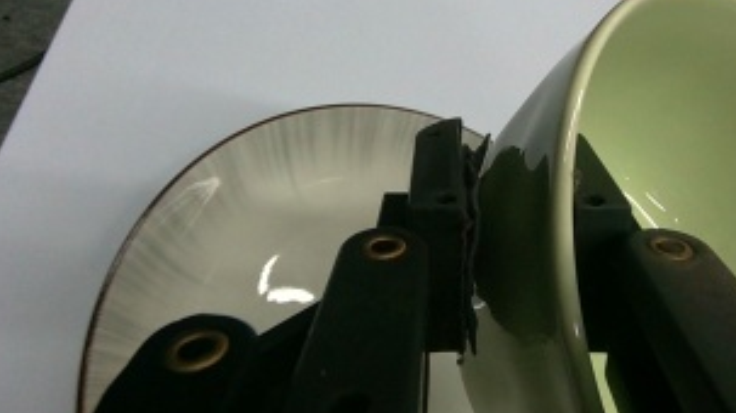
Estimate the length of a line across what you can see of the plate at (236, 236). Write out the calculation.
Actual size ≈ 13.4 cm
Edges: (91, 327), (437, 120)
Apparent size = √((437 − 91)² + (327 − 120)²) = 403 px
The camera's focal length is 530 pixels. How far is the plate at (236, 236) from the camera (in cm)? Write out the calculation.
Depth = focal length × actual size ÷ apparent size = 530 × 13.4 ÷ 403 = 17.6 cm
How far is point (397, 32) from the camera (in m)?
0.287
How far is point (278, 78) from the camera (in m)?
0.237
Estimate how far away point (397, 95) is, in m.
0.262
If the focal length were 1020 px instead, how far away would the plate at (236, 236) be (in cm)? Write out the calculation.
Depth = focal length × actual size ÷ apparent size = 1020 × 13.4 ÷ 403 = 33.9 cm
